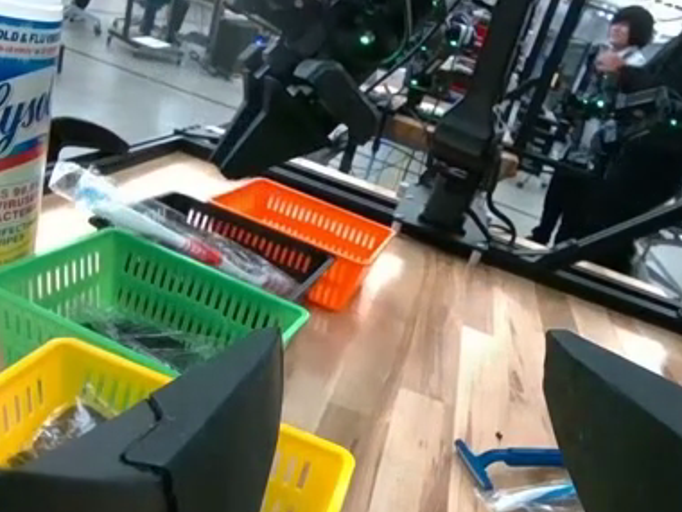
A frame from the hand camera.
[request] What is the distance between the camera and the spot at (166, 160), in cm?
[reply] 77.7
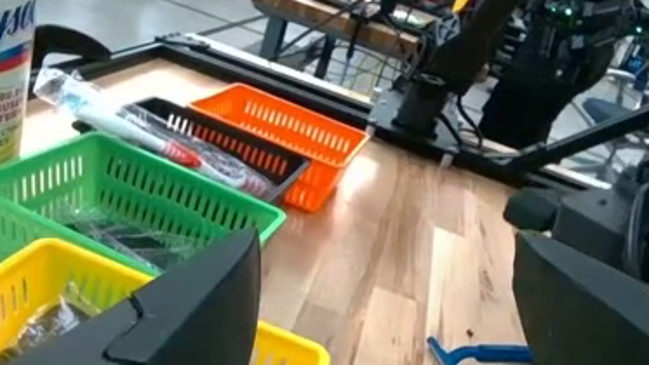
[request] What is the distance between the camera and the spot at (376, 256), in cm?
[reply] 48.8
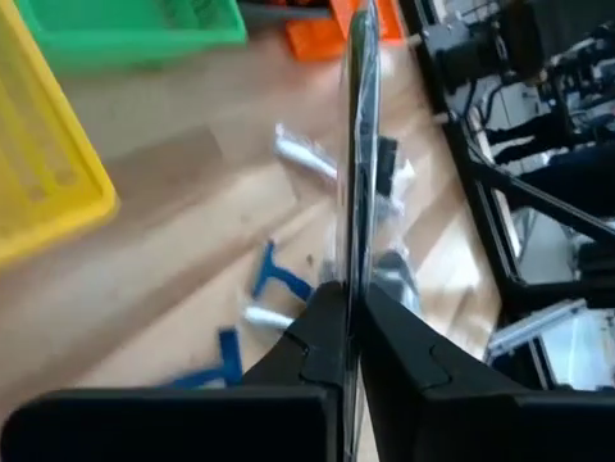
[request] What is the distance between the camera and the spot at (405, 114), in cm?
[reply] 51.0
